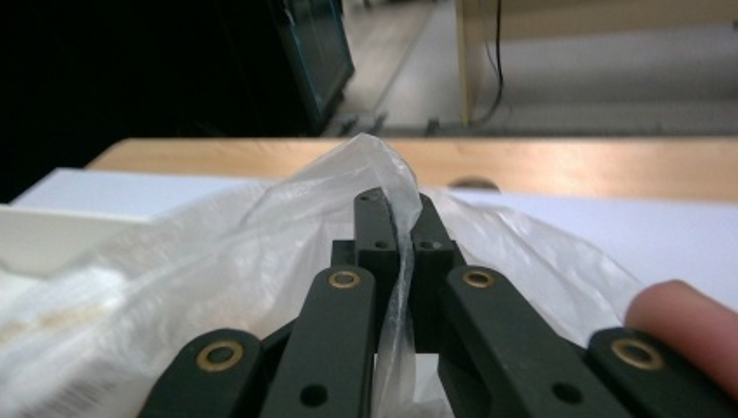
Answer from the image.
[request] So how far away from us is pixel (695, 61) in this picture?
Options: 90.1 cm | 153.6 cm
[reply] 153.6 cm
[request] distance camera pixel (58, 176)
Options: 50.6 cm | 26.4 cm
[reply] 50.6 cm
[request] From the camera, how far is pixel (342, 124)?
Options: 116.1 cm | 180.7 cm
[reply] 180.7 cm
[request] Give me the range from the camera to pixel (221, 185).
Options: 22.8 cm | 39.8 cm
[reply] 39.8 cm
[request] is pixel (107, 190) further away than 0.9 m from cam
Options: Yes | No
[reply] No
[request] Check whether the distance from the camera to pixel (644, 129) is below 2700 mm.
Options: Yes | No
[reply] Yes
